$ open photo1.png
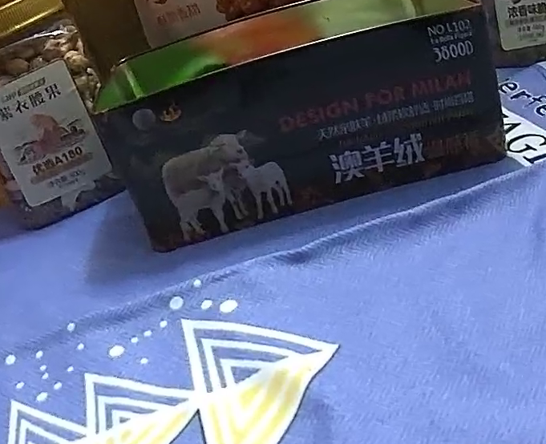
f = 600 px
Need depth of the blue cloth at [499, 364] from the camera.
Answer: 193 mm
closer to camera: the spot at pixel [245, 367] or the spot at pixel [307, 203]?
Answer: the spot at pixel [245, 367]
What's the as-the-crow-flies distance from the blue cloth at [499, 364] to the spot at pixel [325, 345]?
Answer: 66 mm
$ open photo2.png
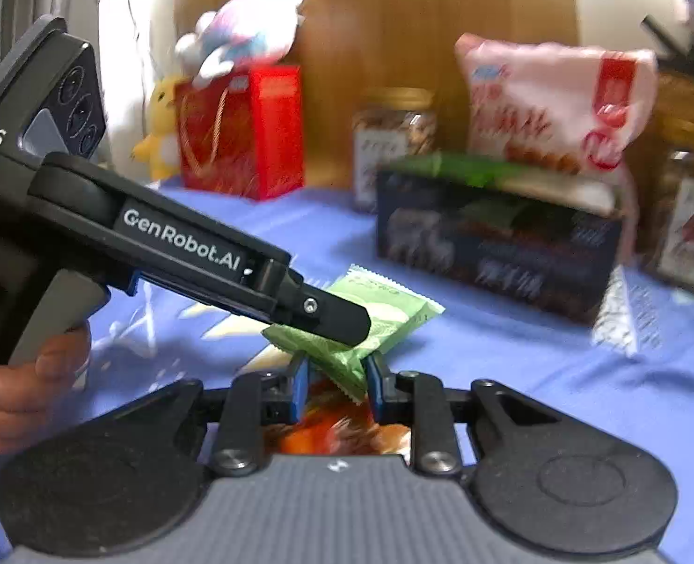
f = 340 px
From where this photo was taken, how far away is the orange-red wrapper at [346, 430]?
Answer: 149 mm
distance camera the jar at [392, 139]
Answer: 371 mm
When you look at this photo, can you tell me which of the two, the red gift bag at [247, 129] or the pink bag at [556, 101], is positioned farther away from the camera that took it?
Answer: the red gift bag
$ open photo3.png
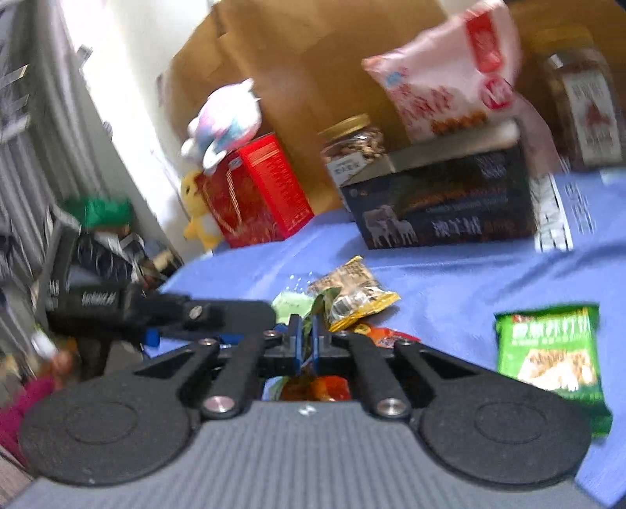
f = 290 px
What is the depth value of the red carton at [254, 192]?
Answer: 534 mm
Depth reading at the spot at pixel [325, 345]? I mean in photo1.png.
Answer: 219 mm
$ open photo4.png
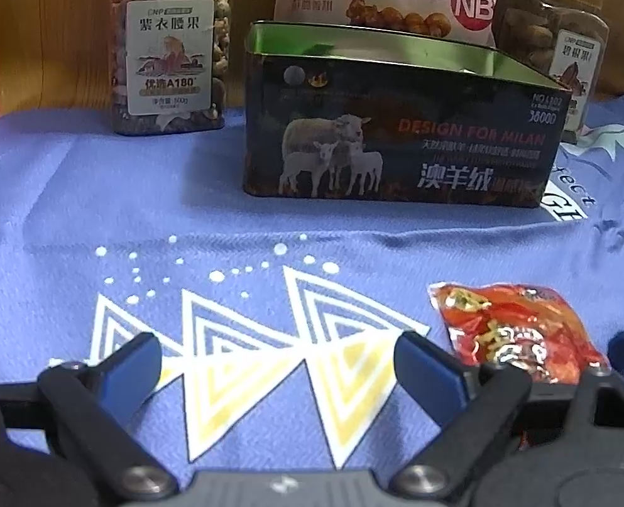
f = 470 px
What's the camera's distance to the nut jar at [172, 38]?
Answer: 299 mm
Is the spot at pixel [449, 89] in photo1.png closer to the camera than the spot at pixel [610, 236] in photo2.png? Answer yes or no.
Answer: no
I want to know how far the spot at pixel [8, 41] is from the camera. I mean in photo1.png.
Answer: 358 mm
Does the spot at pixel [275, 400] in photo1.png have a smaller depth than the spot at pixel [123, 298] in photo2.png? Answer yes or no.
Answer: yes
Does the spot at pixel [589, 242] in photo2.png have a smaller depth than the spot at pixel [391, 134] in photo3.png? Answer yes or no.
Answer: yes
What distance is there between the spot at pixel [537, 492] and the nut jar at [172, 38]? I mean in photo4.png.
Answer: 335 mm
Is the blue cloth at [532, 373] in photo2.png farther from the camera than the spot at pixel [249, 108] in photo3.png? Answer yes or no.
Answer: no
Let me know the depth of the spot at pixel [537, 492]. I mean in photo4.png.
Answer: 52 mm
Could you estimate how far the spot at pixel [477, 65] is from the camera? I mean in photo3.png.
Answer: 257 mm
